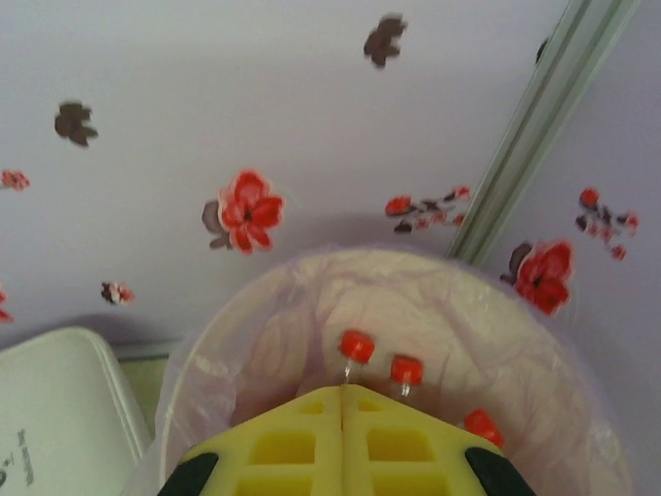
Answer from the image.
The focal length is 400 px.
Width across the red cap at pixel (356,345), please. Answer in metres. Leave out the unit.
0.032

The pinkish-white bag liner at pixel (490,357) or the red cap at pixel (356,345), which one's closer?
pinkish-white bag liner

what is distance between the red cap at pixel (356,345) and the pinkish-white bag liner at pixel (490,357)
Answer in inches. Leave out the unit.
4.5

